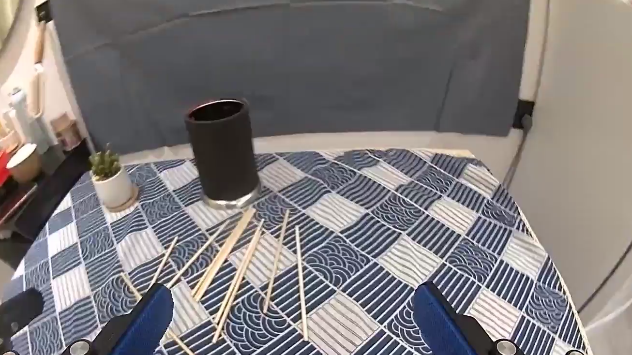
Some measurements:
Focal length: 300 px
[INFO] width across the black cylindrical holder: 0.097 meters.
[INFO] foreground pick, the black cylindrical holder vs the small potted succulent: The black cylindrical holder.
[INFO] range the black cylindrical holder at column 218, row 128 to the small potted succulent at column 113, row 184: 0.252 meters.
[INFO] the black cylindrical holder longest visible dimension: 0.191 meters.
